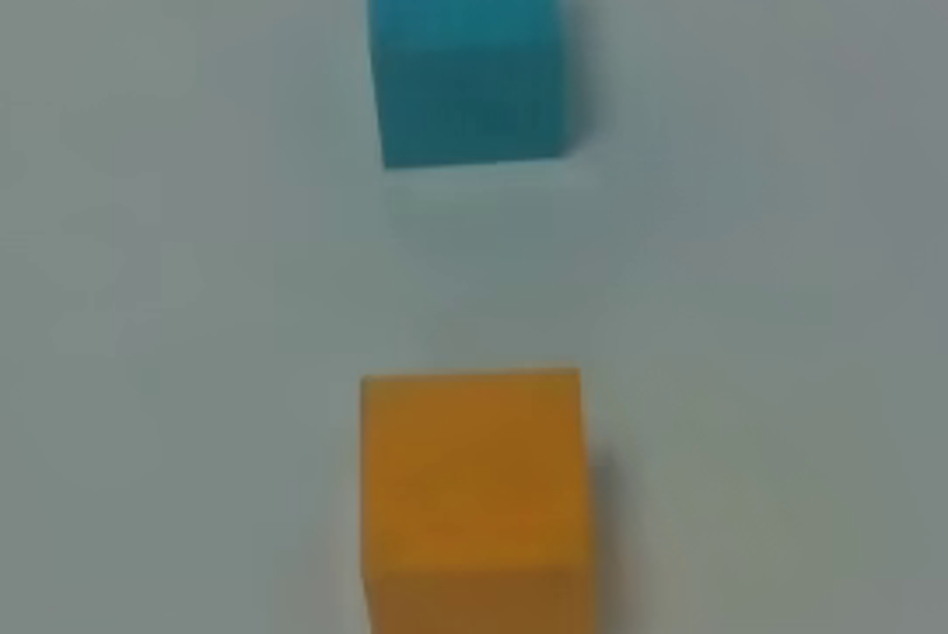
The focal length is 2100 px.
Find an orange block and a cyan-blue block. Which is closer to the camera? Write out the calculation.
Orange block: at (480, 520), depth ≈ 36.4 cm
Cyan-blue block: at (467, 29), depth ≈ 43.3 cm
Depths: 36.4 < 43.3
Answer: orange block
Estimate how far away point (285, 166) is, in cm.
46.4
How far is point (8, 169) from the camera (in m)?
0.47
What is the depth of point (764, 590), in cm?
39.1
